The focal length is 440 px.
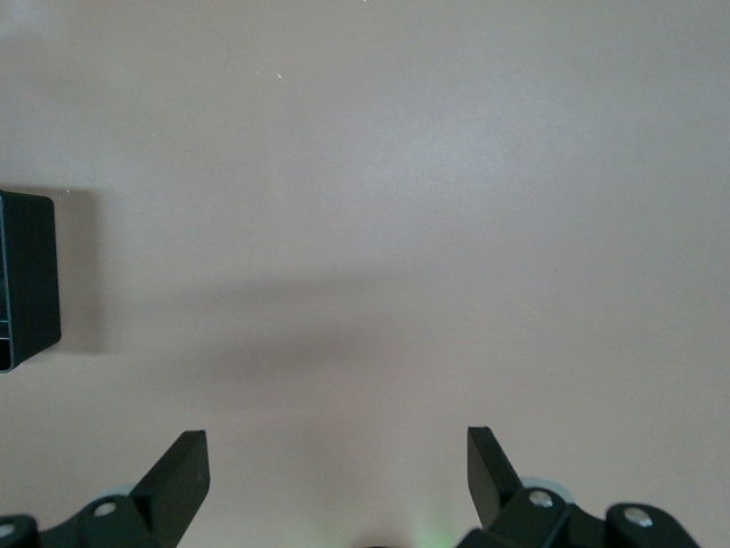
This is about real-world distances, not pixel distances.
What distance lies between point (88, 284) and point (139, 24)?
0.381 metres

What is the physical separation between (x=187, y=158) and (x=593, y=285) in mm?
610

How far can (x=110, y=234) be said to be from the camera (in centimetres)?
65.0

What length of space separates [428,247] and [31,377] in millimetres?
653

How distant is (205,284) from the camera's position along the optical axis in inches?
25.84

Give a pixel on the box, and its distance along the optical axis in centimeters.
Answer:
[26, 281], 58.4 centimeters

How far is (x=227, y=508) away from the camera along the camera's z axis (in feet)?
2.344

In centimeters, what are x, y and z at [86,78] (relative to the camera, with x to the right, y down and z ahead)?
(-39.7, -27.8, 61.6)

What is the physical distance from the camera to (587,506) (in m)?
0.686

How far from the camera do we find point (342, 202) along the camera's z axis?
0.629 metres

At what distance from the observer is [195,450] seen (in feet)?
0.459

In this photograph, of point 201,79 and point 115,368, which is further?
point 115,368

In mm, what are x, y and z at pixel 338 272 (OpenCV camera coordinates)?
(-43, -5, 645)

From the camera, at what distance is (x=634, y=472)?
0.674m

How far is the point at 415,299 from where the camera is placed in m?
0.646

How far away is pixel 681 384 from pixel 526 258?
30.3cm

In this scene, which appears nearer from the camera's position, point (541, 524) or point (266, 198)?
point (541, 524)
